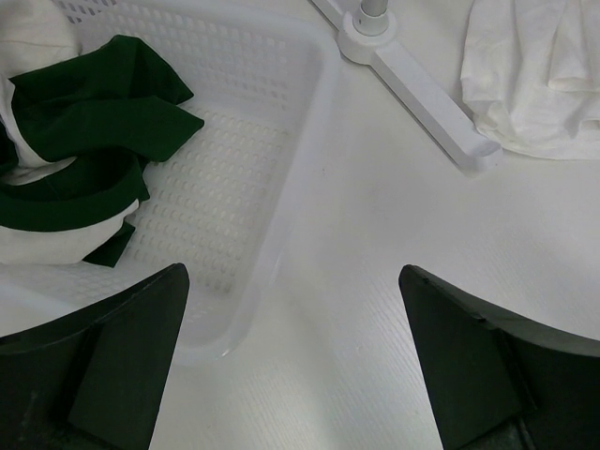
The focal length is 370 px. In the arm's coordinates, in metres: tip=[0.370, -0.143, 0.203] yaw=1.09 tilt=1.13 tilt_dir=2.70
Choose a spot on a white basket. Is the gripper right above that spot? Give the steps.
White basket: pixel (259, 69)
Spot straight below the gripper: (313, 303)
Error right in the picture ≈ -0.046 m
Error up in the picture ≈ 0.201 m
Picture right, in the arm's axes = (cos(yaw), sin(yaw)) = (cos(1.09), sin(1.09)) = (0.462, 0.887)
Picture up, in the arm's axes = (-sin(yaw), cos(yaw)) = (-0.887, 0.462)
Move = error right × picture right + error up × picture up = -0.046 × (0.462, 0.887) + 0.201 × (-0.887, 0.462) = (-0.200, 0.052) m
Target = tip + move = (0.370, -0.143) + (-0.200, 0.052) = (0.170, -0.091) m
Distance to move = √((-0.200)² + 0.052²) = 0.207 m
Lined up (within 0.02 m)? 0.207 ≥ 0.02, so no
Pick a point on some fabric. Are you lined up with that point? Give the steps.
Fabric: pixel (530, 77)
Spot straight below the gripper: (313, 303)
Error right in the picture ≈ 0.219 m
Error up in the picture ≈ 0.225 m
Picture right, in the arm's axes = (cos(yaw), sin(yaw)) = (cos(1.09), sin(1.09)) = (0.462, 0.887)
Picture up, in the arm's axes = (-sin(yaw), cos(yaw)) = (-0.887, 0.462)
Move = error right × picture right + error up × picture up = 0.219 × (0.462, 0.887) + 0.225 × (-0.887, 0.462) = (-0.098, 0.298) m
Target = tip + move = (0.370, -0.143) + (-0.098, 0.298) = (0.272, 0.155) m
Distance to move = √((-0.098)² + 0.298²) = 0.314 m
Lined up (within 0.02 m)? 0.314 ≥ 0.02, so no
